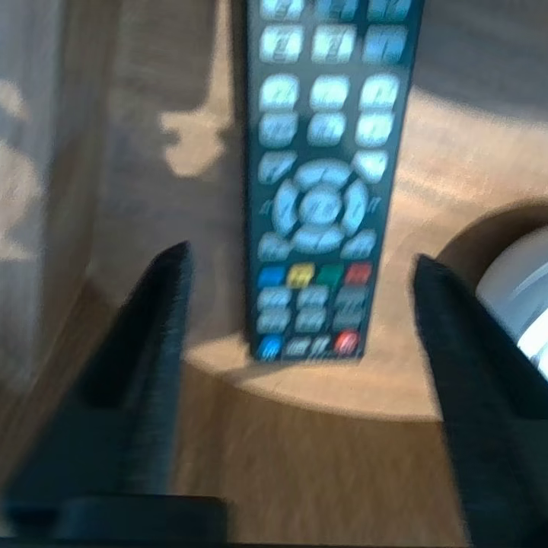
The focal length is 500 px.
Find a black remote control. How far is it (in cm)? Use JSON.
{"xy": [329, 46], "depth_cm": 13.8}
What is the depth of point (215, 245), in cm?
19.2
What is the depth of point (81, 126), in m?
0.129
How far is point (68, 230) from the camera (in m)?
0.143
